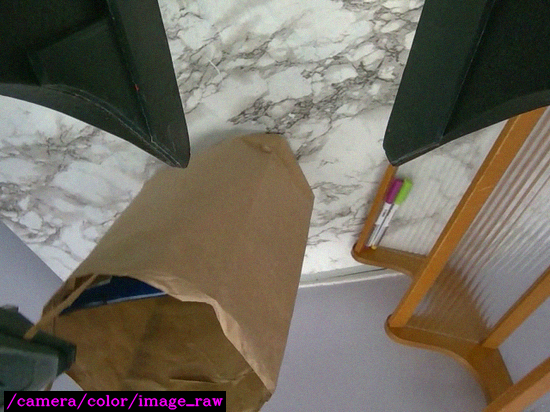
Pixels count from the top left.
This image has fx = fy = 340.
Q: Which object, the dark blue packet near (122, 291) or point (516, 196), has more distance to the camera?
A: Point (516, 196)
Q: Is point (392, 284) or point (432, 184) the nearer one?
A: Point (432, 184)
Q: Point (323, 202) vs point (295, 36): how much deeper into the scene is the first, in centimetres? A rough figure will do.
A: 14 centimetres
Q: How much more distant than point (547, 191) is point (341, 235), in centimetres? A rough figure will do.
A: 12 centimetres
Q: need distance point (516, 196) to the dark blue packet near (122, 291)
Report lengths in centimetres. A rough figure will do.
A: 51 centimetres
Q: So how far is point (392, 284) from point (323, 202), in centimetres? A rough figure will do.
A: 21 centimetres
